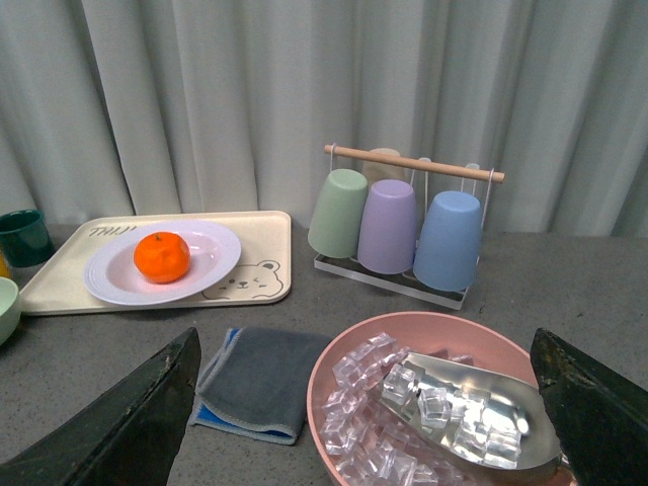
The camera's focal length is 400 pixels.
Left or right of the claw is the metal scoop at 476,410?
Right
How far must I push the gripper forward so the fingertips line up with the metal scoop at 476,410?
0.132m
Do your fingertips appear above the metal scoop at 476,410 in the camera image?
Yes
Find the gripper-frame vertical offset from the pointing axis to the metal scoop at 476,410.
Down 0.197m
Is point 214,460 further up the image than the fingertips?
No
